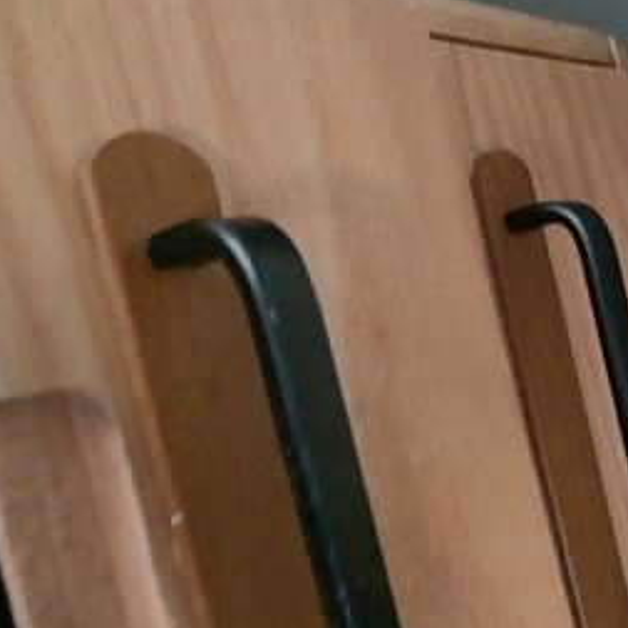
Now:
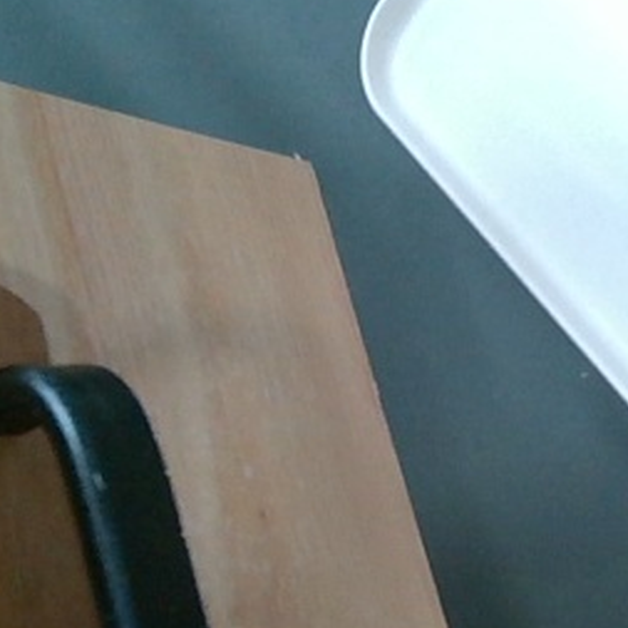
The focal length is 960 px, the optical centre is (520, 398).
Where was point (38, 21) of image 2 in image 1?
out of view
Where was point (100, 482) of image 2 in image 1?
moved
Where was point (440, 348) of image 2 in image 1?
out of view
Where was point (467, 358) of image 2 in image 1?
out of view
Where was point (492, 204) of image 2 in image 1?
out of view
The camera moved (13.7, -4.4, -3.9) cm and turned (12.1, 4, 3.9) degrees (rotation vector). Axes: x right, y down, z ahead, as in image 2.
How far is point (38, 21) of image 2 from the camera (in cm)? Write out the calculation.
In image 1: out of view, so can't triangulate
Estimated depth: about 54.4 cm
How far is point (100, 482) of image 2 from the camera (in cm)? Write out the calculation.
In image 1: it moved, so can't triangulate
Estimated depth: about 12.6 cm
